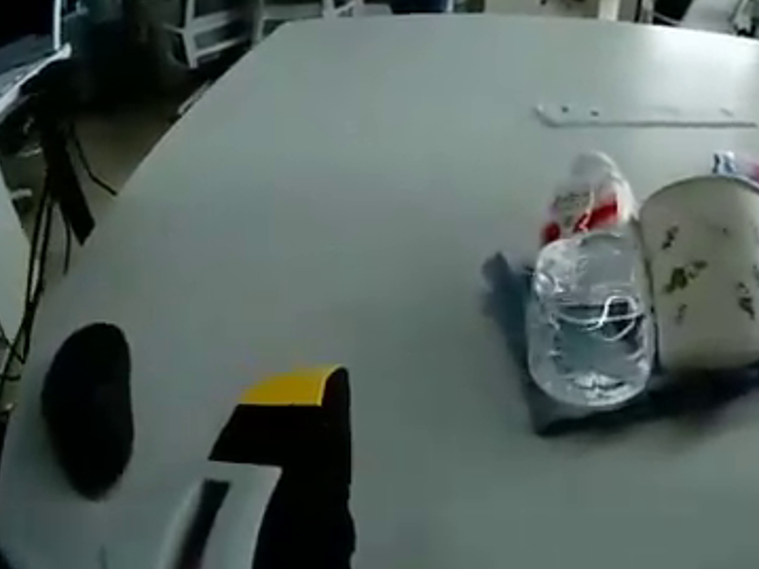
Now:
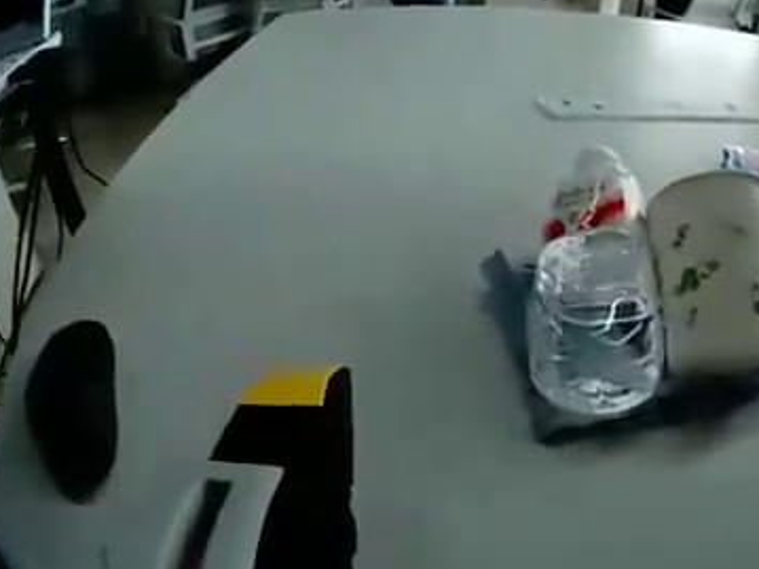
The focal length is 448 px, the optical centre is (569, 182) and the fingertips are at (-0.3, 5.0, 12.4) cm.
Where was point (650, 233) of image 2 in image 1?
[642, 235]
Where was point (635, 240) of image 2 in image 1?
[628, 241]
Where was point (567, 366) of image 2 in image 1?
[563, 361]
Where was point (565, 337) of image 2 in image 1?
[561, 334]
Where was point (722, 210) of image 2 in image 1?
[709, 212]
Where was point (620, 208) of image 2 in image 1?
[613, 211]
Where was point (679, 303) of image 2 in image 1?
[668, 301]
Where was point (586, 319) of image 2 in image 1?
[581, 317]
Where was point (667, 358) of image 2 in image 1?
[658, 353]
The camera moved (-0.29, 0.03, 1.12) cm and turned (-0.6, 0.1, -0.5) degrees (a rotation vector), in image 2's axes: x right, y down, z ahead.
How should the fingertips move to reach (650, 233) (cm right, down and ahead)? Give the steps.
Match in image 1: (642, 235)
Lens distortion: small
With the camera's turn undone = (642, 235) rotated by (0.6, -0.1, 0.5) degrees = (641, 231)
Parallax in x = 641 - 650 = -9 px, too small to triangulate
Depth ≈ 20.4 cm
Right of the camera = (x - centre x) * depth / focal length = (650 - 569) * 20.4 / 448 = 3.7 cm
Down from the camera = (y - centre y) * depth / focal length = (233 - 182) * 20.4 / 448 = 2.3 cm
Offset = (right, down, depth) - fingertips = (3.7, 2.3, 20.4) - (-0.3, 5.0, 12.4) = (4.0, -2.7, 8.0) cm
Between the fingers? no
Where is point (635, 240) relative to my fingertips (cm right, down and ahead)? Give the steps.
Match in image 1: (628, 241)
Lens distortion: small
With the camera's turn undone = (628, 241) rotated by (0.6, -0.1, 0.5) degrees = (627, 237)
Parallax in x = 627 - 635 = -8 px, too small to triangulate
Depth ≈ 20.2 cm
Right of the camera = (x - centre x) * depth / focal length = (635 - 569) * 20.2 / 448 = 3.0 cm
Down from the camera = (y - centre y) * depth / focal length = (240 - 182) * 20.2 / 448 = 2.6 cm
Offset = (right, down, depth) - fingertips = (3.0, 2.6, 20.2) - (-0.3, 5.0, 12.4) = (3.3, -2.4, 7.8) cm
Between the fingers? no
